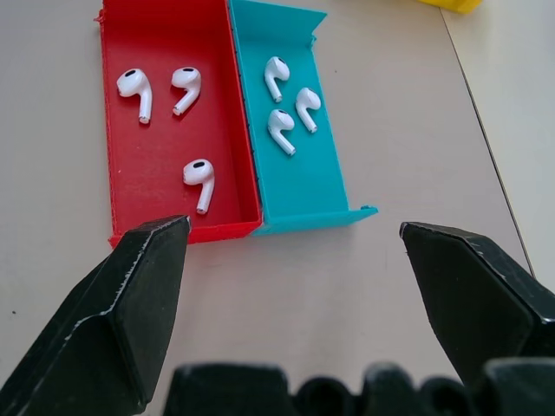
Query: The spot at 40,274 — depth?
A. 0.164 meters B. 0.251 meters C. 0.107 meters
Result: A
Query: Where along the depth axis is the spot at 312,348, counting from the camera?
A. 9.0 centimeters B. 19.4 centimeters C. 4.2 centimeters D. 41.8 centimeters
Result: B
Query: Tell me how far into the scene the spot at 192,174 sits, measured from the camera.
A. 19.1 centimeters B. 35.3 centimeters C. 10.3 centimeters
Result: A
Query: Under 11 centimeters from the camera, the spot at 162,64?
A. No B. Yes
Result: A
